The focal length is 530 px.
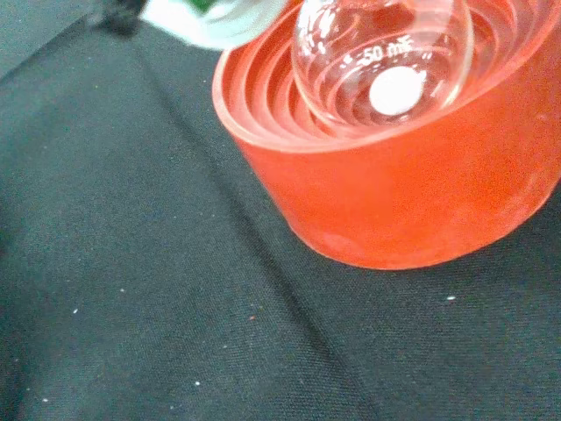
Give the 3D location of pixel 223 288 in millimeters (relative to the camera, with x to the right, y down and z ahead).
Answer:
(-19, 25, 170)

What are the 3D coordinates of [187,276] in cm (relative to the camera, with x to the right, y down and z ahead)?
(-3.2, 2.2, 18.0)

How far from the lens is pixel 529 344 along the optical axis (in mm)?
124

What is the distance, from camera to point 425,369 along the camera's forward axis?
0.129m

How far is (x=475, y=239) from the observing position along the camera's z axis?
0.140 meters

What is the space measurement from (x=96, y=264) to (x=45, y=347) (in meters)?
0.034

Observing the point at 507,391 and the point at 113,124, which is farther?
the point at 113,124

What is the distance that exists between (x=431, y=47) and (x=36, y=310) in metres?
0.163

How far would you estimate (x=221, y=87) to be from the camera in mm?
153

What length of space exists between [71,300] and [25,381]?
0.100 feet

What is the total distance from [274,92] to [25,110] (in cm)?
21.3

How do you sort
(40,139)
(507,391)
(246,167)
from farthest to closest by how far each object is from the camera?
(40,139)
(246,167)
(507,391)

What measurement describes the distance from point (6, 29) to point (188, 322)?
1.235 feet

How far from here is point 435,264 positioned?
14.6cm

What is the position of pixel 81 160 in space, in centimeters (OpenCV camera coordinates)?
(-9.5, -2.4, 25.5)

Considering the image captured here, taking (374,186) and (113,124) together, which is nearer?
(374,186)

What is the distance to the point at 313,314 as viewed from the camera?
151mm

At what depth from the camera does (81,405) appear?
16.3cm

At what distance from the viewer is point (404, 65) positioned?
140mm

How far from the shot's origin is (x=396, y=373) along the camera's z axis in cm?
13.1

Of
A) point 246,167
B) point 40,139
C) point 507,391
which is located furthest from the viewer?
point 40,139

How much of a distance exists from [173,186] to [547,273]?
0.139m
